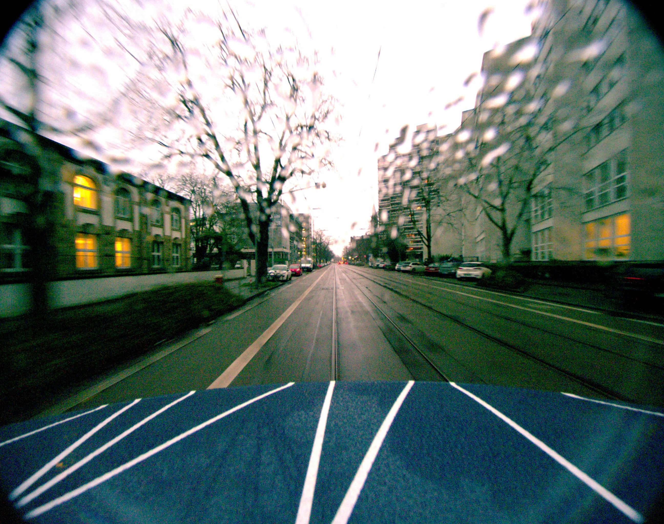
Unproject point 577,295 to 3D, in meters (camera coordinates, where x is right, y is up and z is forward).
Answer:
(11.50, -1.43, 10.97)

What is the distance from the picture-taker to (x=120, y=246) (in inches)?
654

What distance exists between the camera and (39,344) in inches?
150

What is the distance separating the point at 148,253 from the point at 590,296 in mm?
27606

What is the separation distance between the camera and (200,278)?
50.1ft

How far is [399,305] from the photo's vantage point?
868 centimetres

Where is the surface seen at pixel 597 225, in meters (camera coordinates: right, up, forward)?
(18.77, 2.76, 16.57)

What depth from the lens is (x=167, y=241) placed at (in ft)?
68.5

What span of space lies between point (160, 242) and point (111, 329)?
61.3ft

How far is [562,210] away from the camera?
1870 cm

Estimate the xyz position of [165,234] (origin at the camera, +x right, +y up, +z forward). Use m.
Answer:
(-14.85, 2.67, 20.57)

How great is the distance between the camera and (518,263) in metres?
24.5

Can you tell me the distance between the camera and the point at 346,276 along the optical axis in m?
25.0

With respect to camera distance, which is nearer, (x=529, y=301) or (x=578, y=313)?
(x=578, y=313)

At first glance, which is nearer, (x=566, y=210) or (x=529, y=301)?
(x=529, y=301)

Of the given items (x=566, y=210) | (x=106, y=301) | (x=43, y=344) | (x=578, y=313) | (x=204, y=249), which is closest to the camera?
(x=43, y=344)

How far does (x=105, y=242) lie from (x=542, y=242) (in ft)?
127

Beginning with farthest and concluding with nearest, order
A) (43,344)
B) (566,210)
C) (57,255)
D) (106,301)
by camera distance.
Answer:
(566,210) → (57,255) → (106,301) → (43,344)

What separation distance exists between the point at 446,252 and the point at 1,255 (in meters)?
51.1

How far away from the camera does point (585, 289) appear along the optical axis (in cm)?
1236

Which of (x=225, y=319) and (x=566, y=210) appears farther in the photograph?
(x=566, y=210)

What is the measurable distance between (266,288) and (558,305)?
46.1 feet

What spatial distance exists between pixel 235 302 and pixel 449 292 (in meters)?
10.5
